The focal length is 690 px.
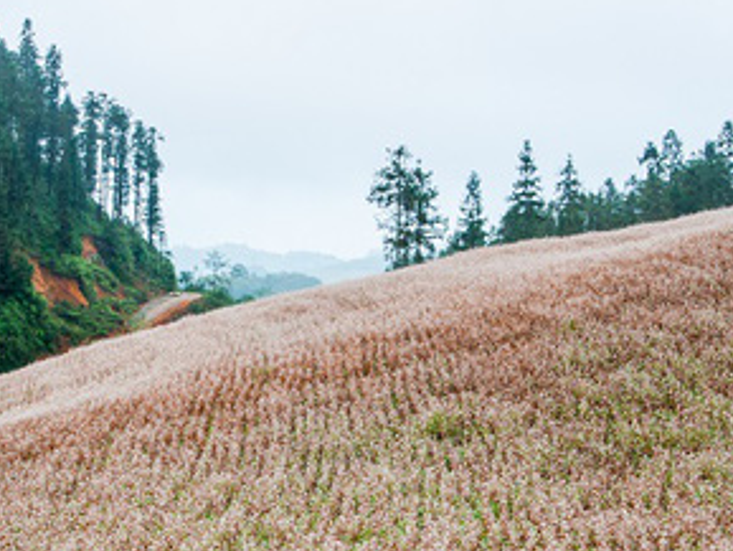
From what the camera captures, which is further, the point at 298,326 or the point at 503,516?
the point at 298,326

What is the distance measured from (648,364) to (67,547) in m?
10.4

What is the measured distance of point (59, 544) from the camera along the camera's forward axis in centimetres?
964

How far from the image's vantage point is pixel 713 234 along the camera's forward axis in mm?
22286

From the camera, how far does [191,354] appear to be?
2186 cm

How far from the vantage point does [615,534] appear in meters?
8.53

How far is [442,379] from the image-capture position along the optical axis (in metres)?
14.8

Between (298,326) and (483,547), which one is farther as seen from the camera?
(298,326)

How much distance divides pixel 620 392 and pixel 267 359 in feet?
30.9

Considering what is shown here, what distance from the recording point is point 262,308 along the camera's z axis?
30.0 metres

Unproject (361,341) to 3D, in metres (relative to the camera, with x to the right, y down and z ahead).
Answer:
(-0.25, 1.73, 18.75)

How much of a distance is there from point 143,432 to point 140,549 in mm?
5126

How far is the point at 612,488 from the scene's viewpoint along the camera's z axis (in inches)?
389

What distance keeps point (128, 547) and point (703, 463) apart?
7.95 meters

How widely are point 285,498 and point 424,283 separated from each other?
54.3 feet

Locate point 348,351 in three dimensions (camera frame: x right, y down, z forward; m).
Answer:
(-0.56, 1.93, 18.03)

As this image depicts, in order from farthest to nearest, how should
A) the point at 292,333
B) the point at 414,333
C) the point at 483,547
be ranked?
the point at 292,333, the point at 414,333, the point at 483,547

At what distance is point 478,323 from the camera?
1769cm

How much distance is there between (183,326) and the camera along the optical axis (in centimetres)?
2982

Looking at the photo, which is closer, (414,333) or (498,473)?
(498,473)

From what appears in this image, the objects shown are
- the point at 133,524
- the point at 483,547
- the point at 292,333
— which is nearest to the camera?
the point at 483,547

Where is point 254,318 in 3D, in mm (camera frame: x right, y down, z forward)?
(-4562, 1678, 27321)

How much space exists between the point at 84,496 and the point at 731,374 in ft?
36.6
